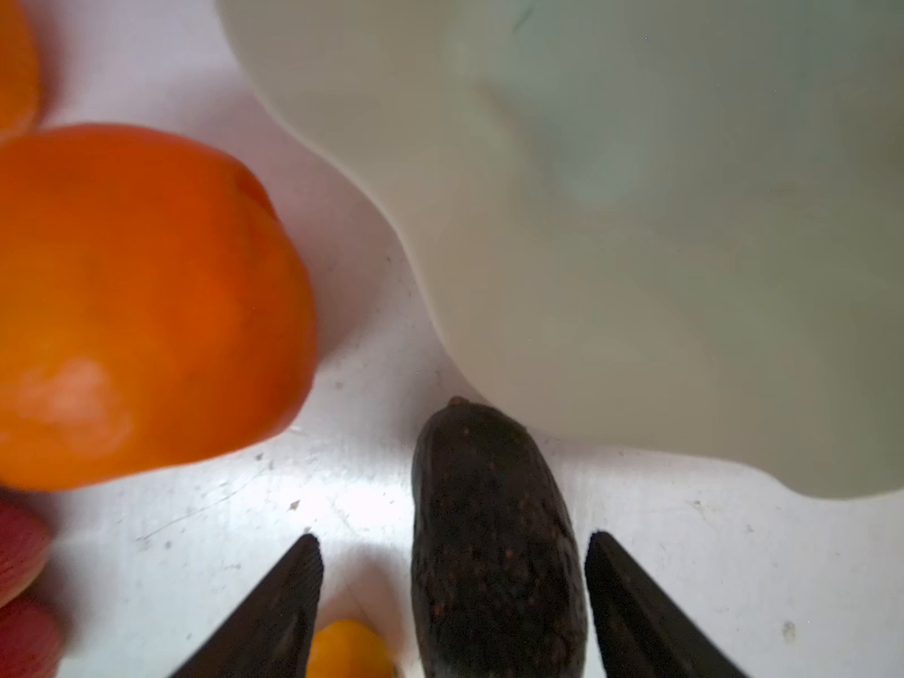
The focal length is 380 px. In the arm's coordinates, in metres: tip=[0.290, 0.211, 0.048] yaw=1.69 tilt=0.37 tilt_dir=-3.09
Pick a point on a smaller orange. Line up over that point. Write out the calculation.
Smaller orange: pixel (347, 648)
Where the gripper would land: (445, 554)
Error right in the picture: about -0.031 m
Error up in the picture: about -0.048 m
Picture right, in the arm's axes = (cos(yaw), sin(yaw)) = (cos(1.69), sin(1.69)) = (-0.119, 0.993)
Picture up, in the arm's axes = (-sin(yaw), cos(yaw)) = (-0.993, -0.119)
Move = error right * picture right + error up * picture up = -0.031 * (-0.119, 0.993) + (-0.048) * (-0.993, -0.119) = (0.051, -0.025) m
Goal = tip + move = (0.290, 0.211) + (0.051, -0.025) = (0.341, 0.186) m
Distance to move = sqrt(0.051^2 + (-0.025)^2) = 0.057 m
Lined up before moving (within 0.02 m)? 0.057 >= 0.02, so no
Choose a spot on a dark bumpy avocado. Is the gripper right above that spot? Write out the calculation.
Dark bumpy avocado: pixel (498, 577)
Where the gripper would land: (445, 554)
Error right in the picture: about 0.010 m
Error up in the picture: about 0.008 m, ignoring height (the point only appears below the landing spot because of the viewpoint)
Picture right, in the arm's axes = (cos(yaw), sin(yaw)) = (cos(1.69), sin(1.69)) = (-0.119, 0.993)
Picture up, in the arm's axes = (-sin(yaw), cos(yaw)) = (-0.993, -0.119)
Move = error right * picture right + error up * picture up = 0.010 * (-0.119, 0.993) + 0.008 * (-0.993, -0.119) = (-0.009, 0.009) m
Goal = tip + move = (0.290, 0.211) + (-0.009, 0.009) = (0.281, 0.220) m
Distance to move = sqrt((-0.009)^2 + 0.009^2) = 0.013 m
Lined up (within 0.02 m)? 0.013 < 0.02, so yes
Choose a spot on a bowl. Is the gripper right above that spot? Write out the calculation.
Bowl: pixel (694, 201)
Where the gripper would land: (445, 554)
Error right in the picture: about 0.082 m
Error up in the picture: about 0.089 m
Picture right, in the arm's axes = (cos(yaw), sin(yaw)) = (cos(1.69), sin(1.69)) = (-0.119, 0.993)
Picture up, in the arm's axes = (-sin(yaw), cos(yaw)) = (-0.993, -0.119)
Move = error right * picture right + error up * picture up = 0.082 * (-0.119, 0.993) + 0.089 * (-0.993, -0.119) = (-0.098, 0.071) m
Goal = tip + move = (0.290, 0.211) + (-0.098, 0.071) = (0.192, 0.282) m
Distance to move = sqrt((-0.098)^2 + 0.071^2) = 0.121 m
Lined up (within 0.02 m)? 0.121 >= 0.02, so no
